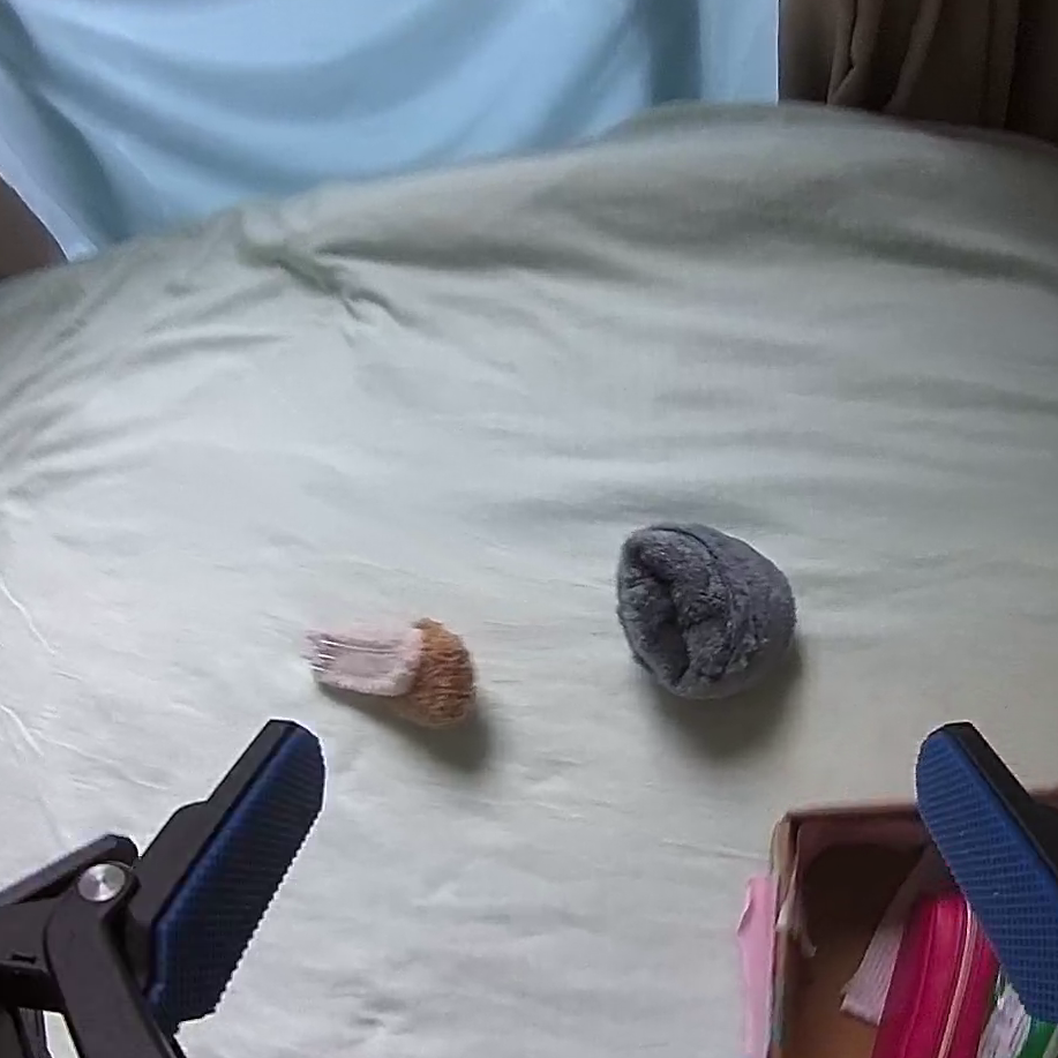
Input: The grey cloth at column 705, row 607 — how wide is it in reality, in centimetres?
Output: 8.4
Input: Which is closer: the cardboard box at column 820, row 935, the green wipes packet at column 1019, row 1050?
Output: green wipes packet
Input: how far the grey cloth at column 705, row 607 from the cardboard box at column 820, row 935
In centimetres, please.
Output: 16.6
